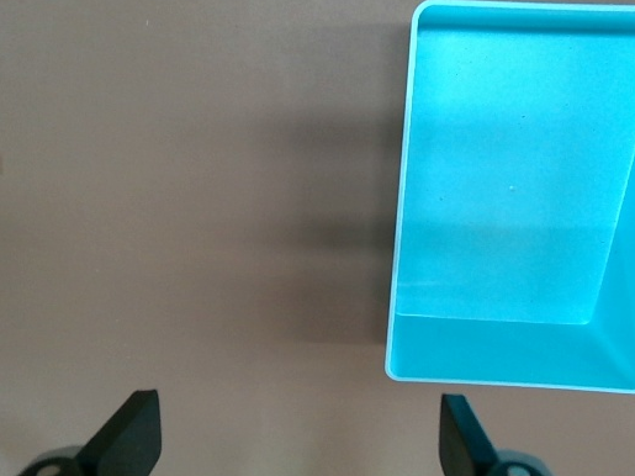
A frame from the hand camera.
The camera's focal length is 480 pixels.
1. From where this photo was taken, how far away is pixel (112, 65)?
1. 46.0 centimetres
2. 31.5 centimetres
1
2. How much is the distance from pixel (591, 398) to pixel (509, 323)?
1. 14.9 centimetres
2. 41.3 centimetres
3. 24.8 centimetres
1
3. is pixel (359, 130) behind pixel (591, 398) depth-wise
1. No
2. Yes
1
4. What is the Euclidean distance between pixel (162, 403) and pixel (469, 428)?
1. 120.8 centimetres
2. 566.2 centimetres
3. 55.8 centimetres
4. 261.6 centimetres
3
